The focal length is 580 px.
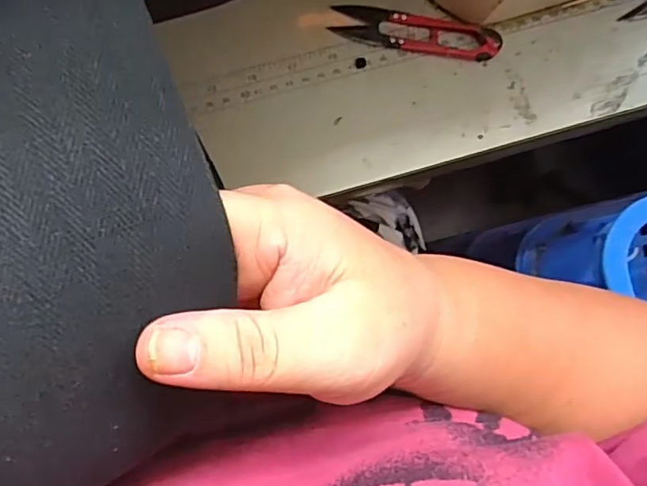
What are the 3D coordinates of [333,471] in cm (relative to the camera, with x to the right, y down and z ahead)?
(0.3, 8.4, 21.0)

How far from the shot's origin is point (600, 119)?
37.6 centimetres

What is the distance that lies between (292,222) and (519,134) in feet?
0.824

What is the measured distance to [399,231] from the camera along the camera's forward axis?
48.1 centimetres

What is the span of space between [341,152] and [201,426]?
19.9cm

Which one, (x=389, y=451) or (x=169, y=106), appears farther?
(x=389, y=451)

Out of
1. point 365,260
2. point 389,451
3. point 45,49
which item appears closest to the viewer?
point 45,49

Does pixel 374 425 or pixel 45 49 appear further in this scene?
pixel 374 425

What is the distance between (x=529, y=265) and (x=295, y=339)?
1.430 ft

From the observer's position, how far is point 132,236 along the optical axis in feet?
0.464

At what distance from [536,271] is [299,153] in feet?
0.955

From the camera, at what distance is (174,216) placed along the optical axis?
148 mm

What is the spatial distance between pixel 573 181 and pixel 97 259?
1.047 meters

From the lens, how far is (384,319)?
0.168 metres

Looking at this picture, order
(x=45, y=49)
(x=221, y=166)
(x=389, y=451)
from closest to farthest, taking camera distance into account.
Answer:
(x=45, y=49) < (x=389, y=451) < (x=221, y=166)

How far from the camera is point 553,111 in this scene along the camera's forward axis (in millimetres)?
372

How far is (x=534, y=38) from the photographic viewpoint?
0.378 metres

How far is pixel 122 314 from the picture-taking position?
0.464ft

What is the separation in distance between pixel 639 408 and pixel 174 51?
0.992ft

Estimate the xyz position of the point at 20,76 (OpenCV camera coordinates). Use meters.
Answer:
(-0.075, -0.041, 0.140)

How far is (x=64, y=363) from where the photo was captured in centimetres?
13.4

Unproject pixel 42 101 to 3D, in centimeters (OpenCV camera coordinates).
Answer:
(-6.9, -3.4, 13.9)

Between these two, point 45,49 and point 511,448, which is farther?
point 511,448
